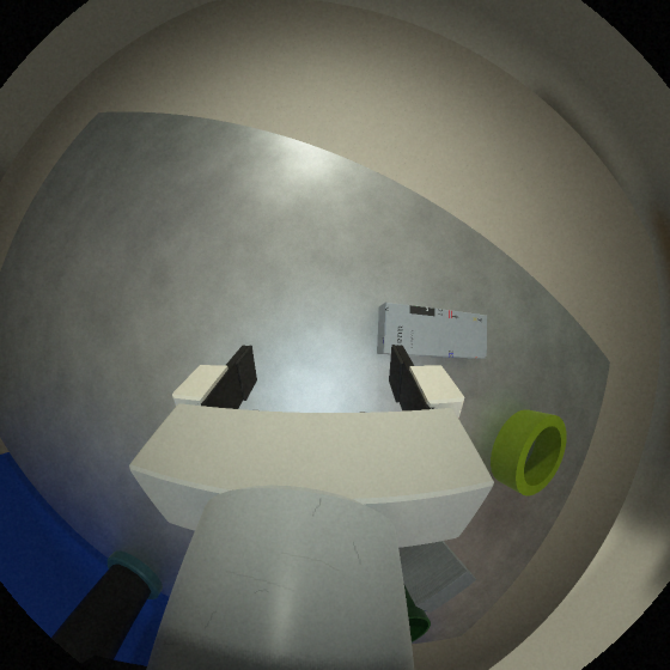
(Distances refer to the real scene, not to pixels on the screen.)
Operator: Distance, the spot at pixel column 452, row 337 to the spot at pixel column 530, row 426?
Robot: roughly 14.5 cm
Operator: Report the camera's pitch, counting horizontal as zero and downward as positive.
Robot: roughly 82°
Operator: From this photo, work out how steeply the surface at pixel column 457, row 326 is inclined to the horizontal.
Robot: roughly 0°
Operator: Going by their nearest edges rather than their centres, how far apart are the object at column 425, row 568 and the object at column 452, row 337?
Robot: roughly 17.8 cm
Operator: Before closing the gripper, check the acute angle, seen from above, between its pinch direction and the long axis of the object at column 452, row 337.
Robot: roughly 4°
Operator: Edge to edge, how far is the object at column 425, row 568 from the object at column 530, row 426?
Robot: roughly 10.1 cm
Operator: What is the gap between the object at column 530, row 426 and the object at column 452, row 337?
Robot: roughly 9.8 cm
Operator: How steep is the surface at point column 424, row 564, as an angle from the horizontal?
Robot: roughly 90°
